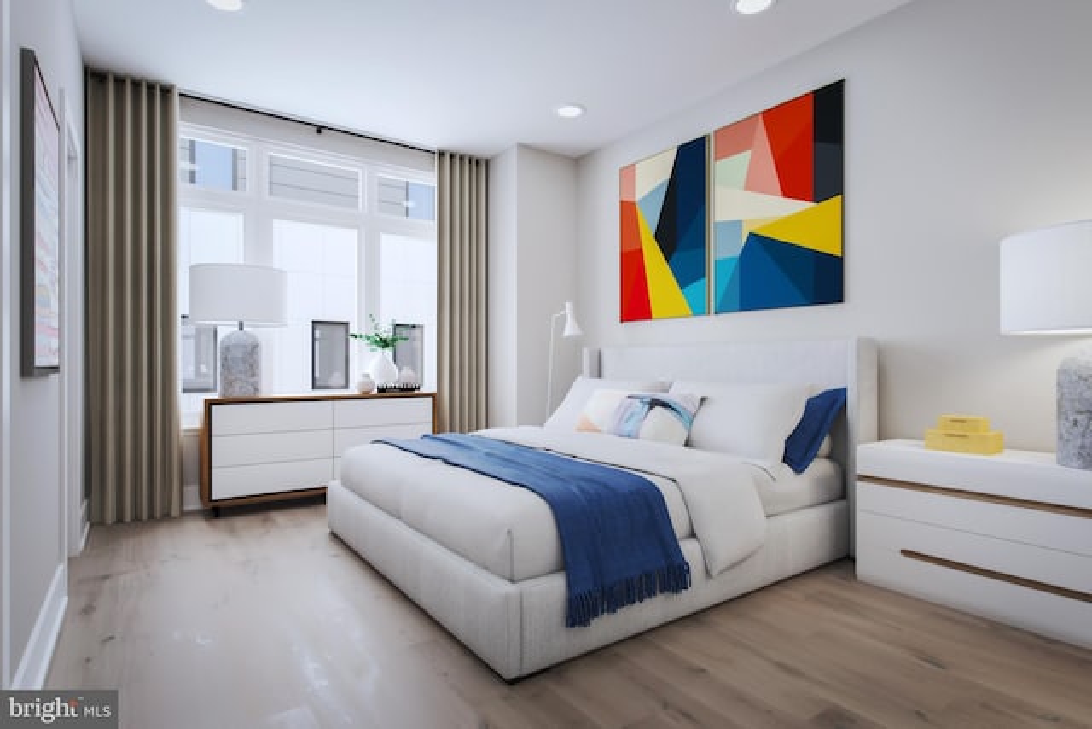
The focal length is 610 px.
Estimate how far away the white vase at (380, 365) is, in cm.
442.2
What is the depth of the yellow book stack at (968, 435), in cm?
240.6
